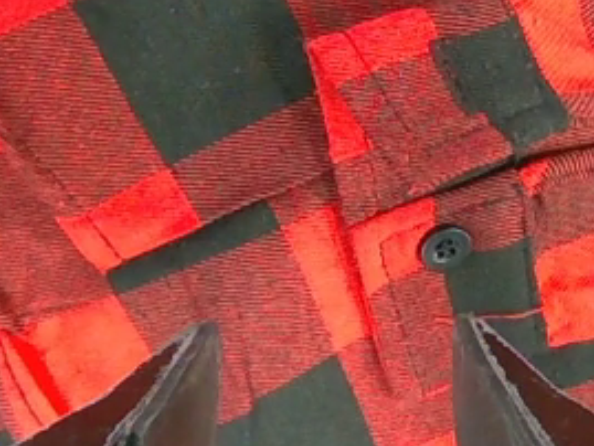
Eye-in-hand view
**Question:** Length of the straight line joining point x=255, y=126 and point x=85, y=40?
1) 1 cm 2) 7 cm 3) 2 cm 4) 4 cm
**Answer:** 4)

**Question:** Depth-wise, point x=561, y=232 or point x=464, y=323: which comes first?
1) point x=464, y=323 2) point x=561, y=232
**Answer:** 1)

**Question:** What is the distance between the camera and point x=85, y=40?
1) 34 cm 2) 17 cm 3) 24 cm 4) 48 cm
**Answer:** 2)

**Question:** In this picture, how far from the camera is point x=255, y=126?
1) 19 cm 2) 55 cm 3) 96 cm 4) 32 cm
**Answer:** 1)

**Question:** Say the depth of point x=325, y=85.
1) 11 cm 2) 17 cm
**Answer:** 2)

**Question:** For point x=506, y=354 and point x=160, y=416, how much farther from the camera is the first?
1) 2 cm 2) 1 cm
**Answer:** 1)

